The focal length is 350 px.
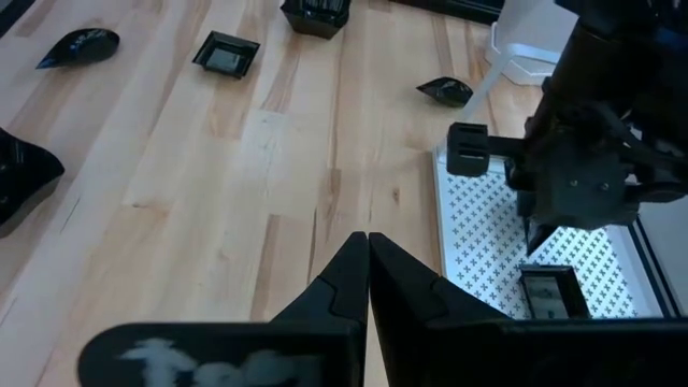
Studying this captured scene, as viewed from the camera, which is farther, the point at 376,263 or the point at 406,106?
the point at 406,106

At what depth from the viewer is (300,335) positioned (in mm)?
35

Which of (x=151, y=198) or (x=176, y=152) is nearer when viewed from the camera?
(x=151, y=198)

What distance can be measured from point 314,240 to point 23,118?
0.999ft

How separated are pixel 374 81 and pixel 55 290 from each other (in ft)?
1.300

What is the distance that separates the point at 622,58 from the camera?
210 millimetres

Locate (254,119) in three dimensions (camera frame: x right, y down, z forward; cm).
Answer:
(-9.6, -8.1, 38.8)

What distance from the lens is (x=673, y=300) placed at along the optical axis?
36.0 cm

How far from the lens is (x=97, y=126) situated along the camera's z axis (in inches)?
13.63

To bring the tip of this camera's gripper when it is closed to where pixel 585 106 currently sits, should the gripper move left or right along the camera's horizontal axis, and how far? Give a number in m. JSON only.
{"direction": "right", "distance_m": 0.157}

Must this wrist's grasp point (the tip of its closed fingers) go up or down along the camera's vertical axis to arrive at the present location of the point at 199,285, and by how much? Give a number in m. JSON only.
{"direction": "down", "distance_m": 0.058}

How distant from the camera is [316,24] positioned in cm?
46.4

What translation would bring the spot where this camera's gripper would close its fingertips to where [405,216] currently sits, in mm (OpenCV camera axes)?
(56, 6, 253)

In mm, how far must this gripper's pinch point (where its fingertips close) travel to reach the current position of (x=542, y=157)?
219

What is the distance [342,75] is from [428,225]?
0.225 m

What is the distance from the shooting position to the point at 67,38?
0.375m

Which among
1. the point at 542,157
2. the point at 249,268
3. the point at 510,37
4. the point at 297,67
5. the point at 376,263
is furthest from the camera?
the point at 510,37

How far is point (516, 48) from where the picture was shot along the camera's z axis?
284 millimetres

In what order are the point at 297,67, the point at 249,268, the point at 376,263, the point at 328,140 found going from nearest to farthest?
the point at 376,263 → the point at 249,268 → the point at 328,140 → the point at 297,67

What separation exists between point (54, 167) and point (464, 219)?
14.91 inches

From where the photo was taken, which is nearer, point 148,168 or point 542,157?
point 542,157

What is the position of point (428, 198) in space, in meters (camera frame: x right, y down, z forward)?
(0.095, 0.005, 0.380)

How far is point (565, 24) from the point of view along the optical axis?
0.445m

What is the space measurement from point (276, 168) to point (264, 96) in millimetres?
102

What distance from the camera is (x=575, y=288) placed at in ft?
1.122

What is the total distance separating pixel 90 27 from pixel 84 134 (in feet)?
0.541

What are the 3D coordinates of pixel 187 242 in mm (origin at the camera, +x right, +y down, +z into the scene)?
(-134, 43, 305)
